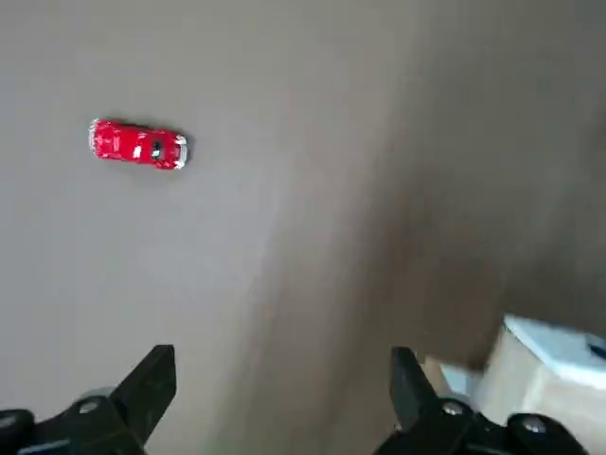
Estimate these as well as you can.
Of the spot at pixel <256, 290> and the car at pixel <139, 144>, the one sitting further away is the spot at pixel <256, 290>.
The spot at pixel <77, 335> appears at a camera distance of 51.1 cm.
In the comparison between the spot at pixel <59, 204> and the spot at pixel <563, 49>, the closer to the camera is the spot at pixel <563, 49>.
The range from the camera to the spot at pixel <264, 56> is 40.5 cm.
The spot at pixel <108, 350> has a depth from the camera of 51.4 cm.
The z-distance from the camera to the spot at pixel <592, 84> is 39.1 cm.
